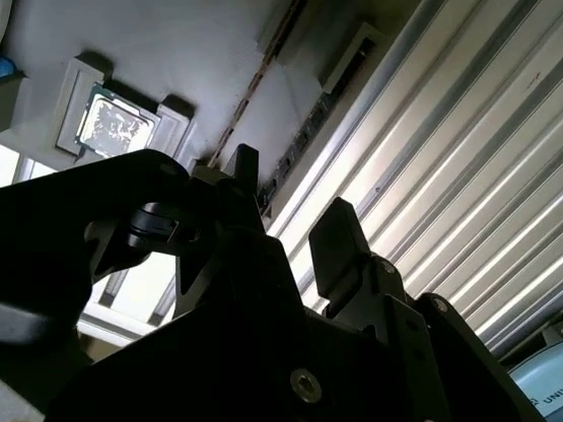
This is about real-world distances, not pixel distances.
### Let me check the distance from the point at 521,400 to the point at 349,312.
4.4 centimeters

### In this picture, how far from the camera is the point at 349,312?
11.4 centimeters

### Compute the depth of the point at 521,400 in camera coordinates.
8.5 centimeters

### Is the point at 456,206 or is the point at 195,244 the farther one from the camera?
The point at 456,206

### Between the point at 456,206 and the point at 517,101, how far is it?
7.0 centimeters

